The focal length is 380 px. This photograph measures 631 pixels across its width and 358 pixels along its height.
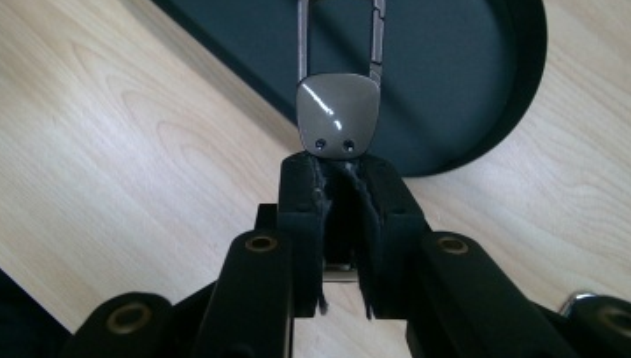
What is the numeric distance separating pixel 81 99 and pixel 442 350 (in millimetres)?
256

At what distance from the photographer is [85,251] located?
23.8 centimetres

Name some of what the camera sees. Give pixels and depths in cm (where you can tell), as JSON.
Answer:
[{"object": "black oval tray", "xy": [493, 93], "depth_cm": 24.0}, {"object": "metal keychain clip", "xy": [340, 67]}]

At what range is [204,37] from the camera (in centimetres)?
23.6

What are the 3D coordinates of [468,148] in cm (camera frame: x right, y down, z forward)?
(9.5, -1.9, 24.0)

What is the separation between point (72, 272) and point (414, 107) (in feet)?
0.790

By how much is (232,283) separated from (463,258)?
0.041 metres

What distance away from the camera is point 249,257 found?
7.0 centimetres

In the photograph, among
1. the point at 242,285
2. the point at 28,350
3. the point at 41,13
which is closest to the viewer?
the point at 242,285

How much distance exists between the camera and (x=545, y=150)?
24.4 cm

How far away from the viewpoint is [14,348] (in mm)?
277

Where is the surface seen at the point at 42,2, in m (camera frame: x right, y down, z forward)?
(-0.175, -0.113, 0.234)

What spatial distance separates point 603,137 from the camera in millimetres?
245

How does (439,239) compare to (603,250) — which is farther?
(603,250)

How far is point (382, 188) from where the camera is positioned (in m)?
0.088

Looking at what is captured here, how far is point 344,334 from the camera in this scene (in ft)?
0.796

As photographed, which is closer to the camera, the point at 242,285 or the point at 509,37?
the point at 242,285

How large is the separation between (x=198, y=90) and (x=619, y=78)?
0.266 meters
